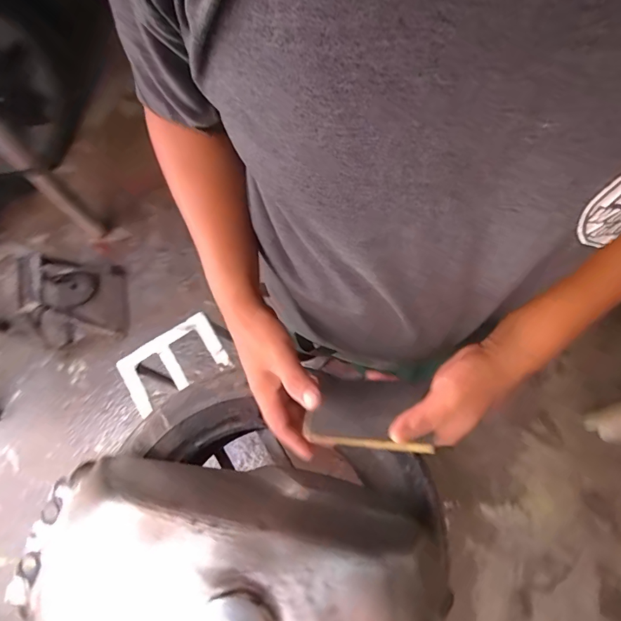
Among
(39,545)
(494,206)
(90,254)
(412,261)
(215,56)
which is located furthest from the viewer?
(90,254)

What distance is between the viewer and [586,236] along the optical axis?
26.7cm

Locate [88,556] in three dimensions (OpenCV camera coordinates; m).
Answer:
(-0.271, 0.300, 0.496)

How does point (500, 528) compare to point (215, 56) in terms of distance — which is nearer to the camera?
point (215, 56)

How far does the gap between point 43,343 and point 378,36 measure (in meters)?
1.567

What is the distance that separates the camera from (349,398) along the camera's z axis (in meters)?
0.398

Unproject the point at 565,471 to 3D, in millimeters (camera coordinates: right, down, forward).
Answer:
(829, 525, 1324)

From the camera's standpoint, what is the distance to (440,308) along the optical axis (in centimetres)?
35.9

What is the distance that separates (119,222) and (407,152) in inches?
62.03

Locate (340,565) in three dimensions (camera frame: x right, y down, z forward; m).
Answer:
(0.029, 0.246, 0.392)

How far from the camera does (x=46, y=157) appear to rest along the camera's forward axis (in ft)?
4.933

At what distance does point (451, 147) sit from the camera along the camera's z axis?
23.3 cm

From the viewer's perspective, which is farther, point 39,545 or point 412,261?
point 39,545

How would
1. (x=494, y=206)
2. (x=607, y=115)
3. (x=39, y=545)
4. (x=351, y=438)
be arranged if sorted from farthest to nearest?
(x=39, y=545) > (x=351, y=438) > (x=494, y=206) > (x=607, y=115)

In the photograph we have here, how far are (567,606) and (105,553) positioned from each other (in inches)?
54.02

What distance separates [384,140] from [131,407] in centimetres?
139.0

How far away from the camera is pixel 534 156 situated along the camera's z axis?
228 millimetres

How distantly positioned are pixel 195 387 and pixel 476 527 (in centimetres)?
111.0

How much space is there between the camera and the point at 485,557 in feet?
4.159

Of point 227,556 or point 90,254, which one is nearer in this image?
point 227,556

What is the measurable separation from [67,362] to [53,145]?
0.816 meters

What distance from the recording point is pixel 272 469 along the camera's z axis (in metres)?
0.553

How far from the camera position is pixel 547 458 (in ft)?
4.404
